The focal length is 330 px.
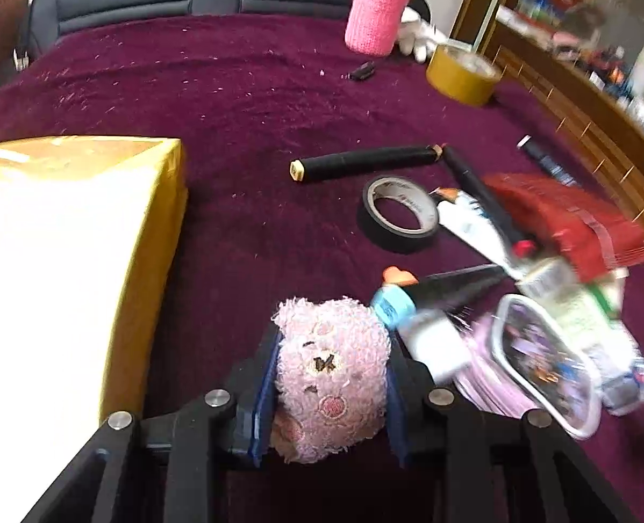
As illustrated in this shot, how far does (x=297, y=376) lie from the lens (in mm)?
93

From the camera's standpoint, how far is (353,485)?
0.130 metres

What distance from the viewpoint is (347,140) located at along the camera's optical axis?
0.914ft

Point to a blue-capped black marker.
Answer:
(438, 292)

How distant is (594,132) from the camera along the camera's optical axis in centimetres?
69.8

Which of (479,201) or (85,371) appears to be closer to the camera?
(85,371)

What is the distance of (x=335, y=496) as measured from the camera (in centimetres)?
12.6

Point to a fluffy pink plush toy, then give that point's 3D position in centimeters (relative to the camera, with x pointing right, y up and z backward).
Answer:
[331,376], at (0.3, -3.3, -9.2)

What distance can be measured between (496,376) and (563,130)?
1090 mm

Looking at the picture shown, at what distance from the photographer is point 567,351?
15.8 centimetres

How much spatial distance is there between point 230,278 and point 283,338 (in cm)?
8.9

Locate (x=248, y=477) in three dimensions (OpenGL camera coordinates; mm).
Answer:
(-34, -99, -125)

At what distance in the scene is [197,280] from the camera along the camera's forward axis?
17.8cm

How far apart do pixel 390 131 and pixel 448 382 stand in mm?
246

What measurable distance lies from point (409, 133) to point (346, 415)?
0.953 ft

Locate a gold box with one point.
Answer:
[34, 274]

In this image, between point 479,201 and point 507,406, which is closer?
point 507,406

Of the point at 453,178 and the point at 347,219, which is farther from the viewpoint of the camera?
the point at 453,178

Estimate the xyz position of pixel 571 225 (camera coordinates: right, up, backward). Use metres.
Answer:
(0.149, 0.020, -0.156)

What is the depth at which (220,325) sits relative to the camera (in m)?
0.166
